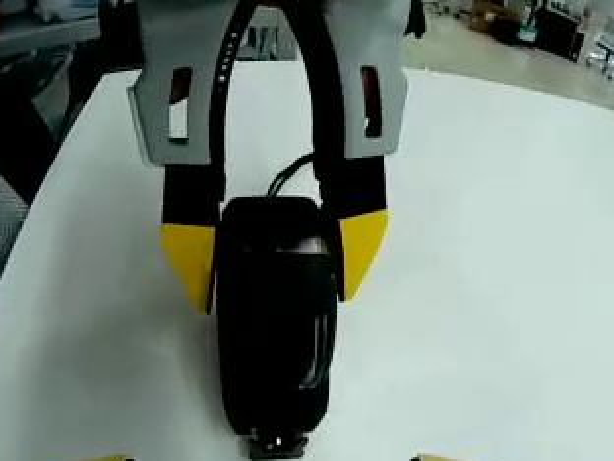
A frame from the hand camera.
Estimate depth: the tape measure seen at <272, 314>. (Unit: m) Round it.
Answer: 0.14
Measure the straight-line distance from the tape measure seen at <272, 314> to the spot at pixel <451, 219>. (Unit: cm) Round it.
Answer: 20
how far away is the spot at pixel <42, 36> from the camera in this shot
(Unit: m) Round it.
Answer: 0.77
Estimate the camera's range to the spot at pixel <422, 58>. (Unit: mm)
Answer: 2866
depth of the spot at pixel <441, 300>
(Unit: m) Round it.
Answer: 0.24
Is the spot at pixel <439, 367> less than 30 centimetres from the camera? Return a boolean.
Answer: true
